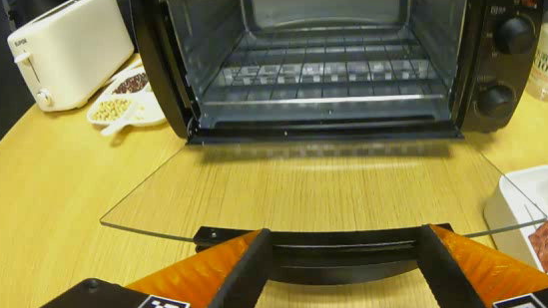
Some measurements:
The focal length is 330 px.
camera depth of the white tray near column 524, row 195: 21 cm
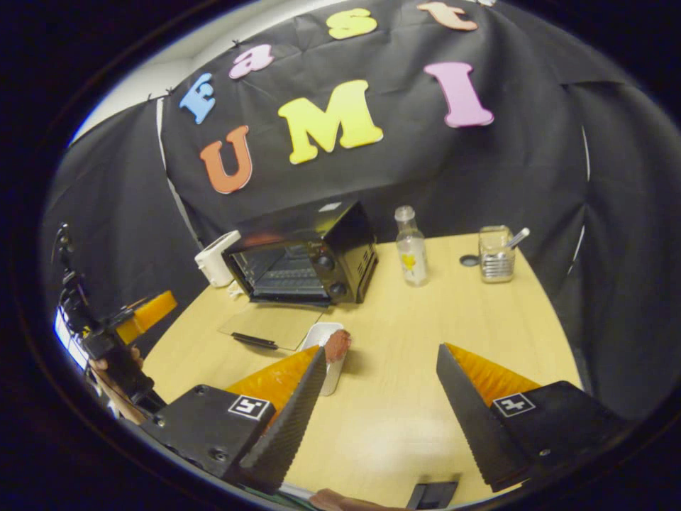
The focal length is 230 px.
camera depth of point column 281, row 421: 7 cm
